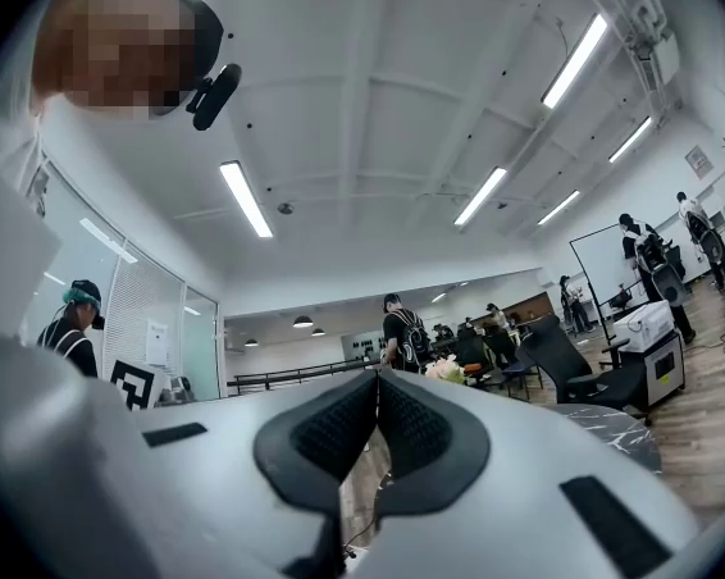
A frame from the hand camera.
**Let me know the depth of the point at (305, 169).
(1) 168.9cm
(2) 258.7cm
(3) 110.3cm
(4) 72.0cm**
2

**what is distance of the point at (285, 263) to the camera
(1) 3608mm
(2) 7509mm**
1

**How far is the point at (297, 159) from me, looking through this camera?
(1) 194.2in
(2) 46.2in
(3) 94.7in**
3

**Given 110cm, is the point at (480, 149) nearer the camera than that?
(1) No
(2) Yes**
1

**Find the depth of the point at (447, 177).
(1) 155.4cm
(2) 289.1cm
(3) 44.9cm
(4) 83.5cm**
2

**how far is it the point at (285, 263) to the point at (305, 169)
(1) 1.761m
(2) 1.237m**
1

